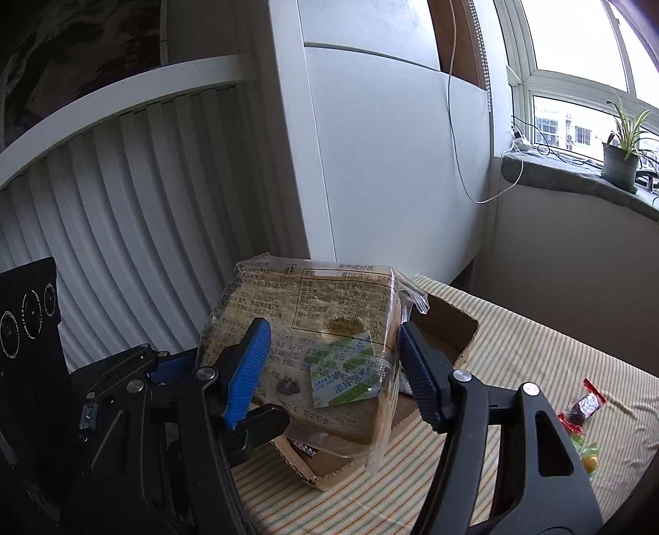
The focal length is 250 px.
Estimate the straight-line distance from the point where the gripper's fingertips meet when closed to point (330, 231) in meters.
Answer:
0.173

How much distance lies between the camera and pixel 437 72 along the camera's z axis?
0.332m

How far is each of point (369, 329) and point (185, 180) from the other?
0.303 m

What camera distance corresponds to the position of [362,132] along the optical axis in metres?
0.277

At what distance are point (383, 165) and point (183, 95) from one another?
28.5 cm

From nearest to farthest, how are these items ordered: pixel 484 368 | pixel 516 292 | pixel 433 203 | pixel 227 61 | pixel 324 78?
pixel 227 61, pixel 324 78, pixel 484 368, pixel 433 203, pixel 516 292

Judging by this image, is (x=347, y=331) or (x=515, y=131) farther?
(x=515, y=131)

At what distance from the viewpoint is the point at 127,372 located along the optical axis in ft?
0.363

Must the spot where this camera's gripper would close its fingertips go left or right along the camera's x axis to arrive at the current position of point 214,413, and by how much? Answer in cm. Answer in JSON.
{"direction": "left", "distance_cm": 3.5}

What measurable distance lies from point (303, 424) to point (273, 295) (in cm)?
6.4

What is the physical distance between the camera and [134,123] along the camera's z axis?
0.207 meters

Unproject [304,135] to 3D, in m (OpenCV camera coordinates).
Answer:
(-0.025, -0.121, 0.225)

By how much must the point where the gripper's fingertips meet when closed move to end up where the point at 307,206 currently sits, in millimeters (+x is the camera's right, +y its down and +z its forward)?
(-25, -91, 126)

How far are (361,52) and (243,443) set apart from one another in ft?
1.212

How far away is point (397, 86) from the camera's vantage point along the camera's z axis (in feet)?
0.942

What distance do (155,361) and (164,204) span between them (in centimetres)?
22.7

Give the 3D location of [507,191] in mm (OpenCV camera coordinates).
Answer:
(511, -197, 586)

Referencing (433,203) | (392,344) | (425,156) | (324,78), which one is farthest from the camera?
(433,203)

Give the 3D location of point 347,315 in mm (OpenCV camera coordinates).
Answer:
(7, 24, 106)

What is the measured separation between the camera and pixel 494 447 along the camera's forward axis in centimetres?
16.7

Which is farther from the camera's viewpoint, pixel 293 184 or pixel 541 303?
pixel 541 303

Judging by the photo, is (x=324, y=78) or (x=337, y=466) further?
(x=324, y=78)

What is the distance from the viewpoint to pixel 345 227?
308mm

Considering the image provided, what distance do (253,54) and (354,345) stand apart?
278 mm

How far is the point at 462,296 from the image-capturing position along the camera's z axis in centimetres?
38.1

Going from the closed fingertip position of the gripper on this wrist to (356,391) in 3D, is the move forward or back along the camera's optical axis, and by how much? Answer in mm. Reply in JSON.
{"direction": "back", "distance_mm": 41}

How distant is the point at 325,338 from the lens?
0.337 ft
